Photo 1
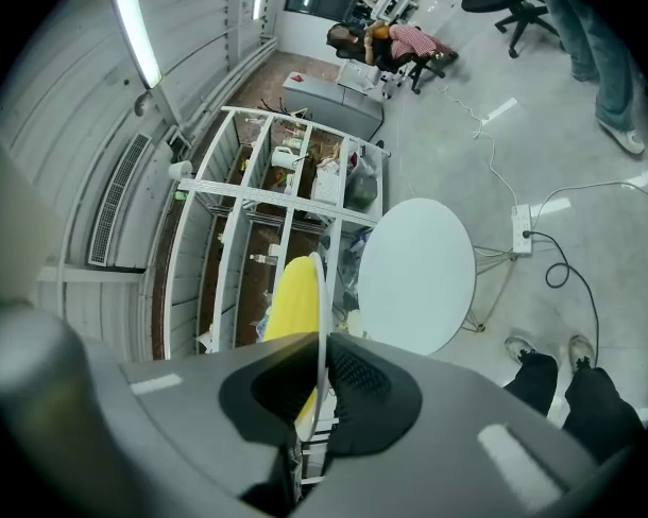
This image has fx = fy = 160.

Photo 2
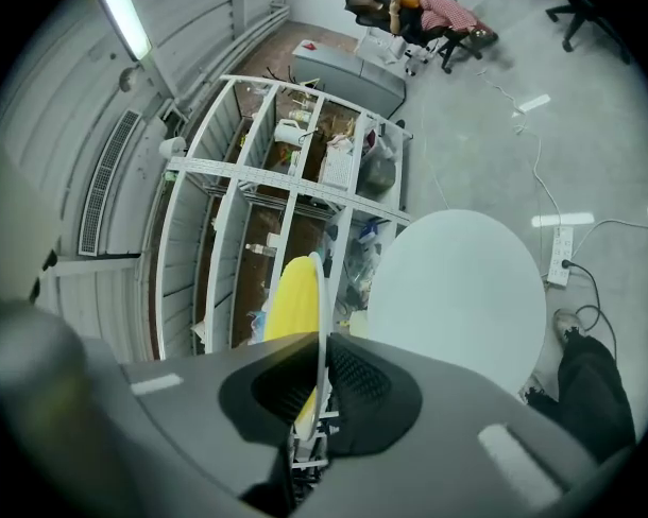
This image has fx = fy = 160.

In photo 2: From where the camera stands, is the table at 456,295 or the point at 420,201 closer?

the table at 456,295

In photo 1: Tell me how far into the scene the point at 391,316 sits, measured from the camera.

46.8 cm

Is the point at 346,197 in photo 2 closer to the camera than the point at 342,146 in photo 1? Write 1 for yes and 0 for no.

1

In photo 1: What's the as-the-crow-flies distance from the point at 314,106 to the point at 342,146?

99.0 cm

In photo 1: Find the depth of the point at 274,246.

118.1 cm

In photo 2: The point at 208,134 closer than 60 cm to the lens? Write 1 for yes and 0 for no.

0

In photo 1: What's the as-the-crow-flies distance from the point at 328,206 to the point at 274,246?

55.3 cm

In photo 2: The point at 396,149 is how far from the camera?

130.9 cm

